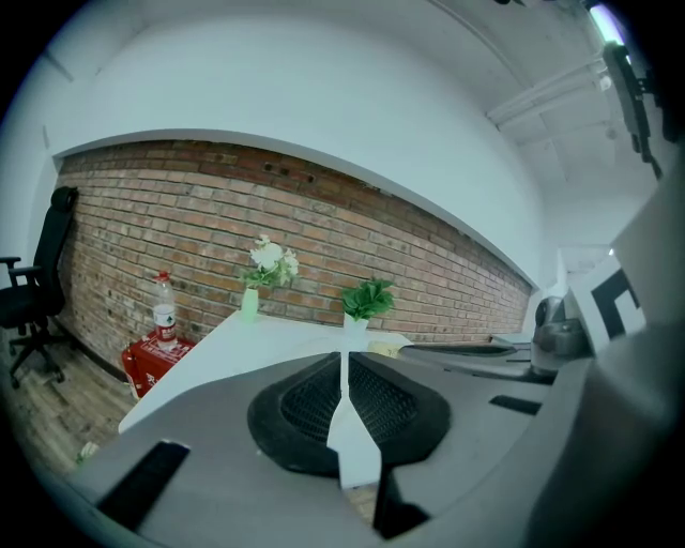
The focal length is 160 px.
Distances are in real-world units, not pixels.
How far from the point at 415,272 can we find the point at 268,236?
29.91 inches

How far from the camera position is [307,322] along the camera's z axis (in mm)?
697

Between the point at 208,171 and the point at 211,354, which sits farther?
the point at 208,171

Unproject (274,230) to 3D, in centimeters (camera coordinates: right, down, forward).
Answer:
(-29.1, -17.9, 63.6)

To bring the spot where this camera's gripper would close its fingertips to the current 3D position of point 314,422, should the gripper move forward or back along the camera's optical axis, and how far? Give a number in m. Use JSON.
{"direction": "back", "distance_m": 0.040}

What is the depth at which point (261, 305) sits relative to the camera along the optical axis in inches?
25.22

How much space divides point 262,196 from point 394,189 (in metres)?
0.588

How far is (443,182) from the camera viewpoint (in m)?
0.694

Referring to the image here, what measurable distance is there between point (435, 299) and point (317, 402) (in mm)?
1008

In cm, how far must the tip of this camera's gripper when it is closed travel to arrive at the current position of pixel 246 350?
41.0

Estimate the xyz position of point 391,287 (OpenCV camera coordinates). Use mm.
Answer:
(243, 73, 807)

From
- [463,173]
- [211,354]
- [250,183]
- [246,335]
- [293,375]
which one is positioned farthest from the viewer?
[463,173]

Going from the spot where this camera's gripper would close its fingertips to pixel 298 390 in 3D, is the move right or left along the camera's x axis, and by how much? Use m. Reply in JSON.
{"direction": "left", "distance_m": 0.029}

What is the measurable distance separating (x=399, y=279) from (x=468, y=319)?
0.759 meters

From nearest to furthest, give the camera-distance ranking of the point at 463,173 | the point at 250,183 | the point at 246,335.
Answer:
the point at 246,335 → the point at 250,183 → the point at 463,173

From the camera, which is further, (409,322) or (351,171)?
(409,322)

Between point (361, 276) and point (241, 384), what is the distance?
0.710 meters

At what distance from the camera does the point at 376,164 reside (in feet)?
1.919

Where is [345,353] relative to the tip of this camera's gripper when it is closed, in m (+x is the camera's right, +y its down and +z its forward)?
(-0.003, 0.213, 0.390)

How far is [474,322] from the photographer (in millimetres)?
1063

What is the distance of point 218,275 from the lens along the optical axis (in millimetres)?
581

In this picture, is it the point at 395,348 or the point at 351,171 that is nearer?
the point at 395,348

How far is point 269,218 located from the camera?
62.6 cm

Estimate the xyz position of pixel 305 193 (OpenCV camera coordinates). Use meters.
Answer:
(-0.168, -0.352, 0.658)

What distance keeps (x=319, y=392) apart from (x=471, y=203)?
1.142 m

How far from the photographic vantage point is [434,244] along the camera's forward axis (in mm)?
871

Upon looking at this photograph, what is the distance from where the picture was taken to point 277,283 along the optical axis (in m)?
0.567
